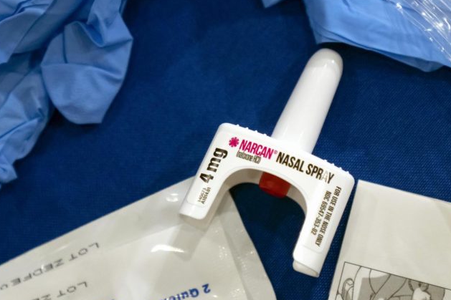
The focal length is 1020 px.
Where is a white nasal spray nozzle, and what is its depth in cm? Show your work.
Position in the image: (283, 163)
Endpoints: (294, 266), (320, 50)
Apparent span = √((320 - 294)² + (266 - 50)²) = 218 px
True span ≈ 5.9 cm
Depth = focal length × true span / apparent span = 1020 × 5.9 / 218 = 27.6 cm
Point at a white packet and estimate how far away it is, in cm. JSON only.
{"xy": [131, 230], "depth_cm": 30.0}
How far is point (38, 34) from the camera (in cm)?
29.9
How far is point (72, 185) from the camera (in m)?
0.304
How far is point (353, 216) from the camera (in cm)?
29.7
